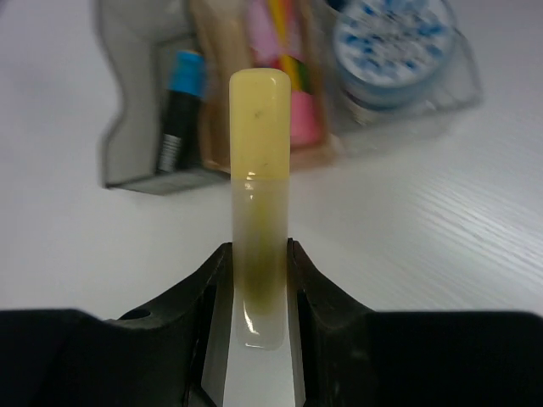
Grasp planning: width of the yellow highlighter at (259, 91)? Just about 2.1 cm.
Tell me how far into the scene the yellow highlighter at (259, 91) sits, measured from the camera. 12.0 cm from the camera.
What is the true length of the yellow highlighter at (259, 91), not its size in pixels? Probably 11.1 cm.
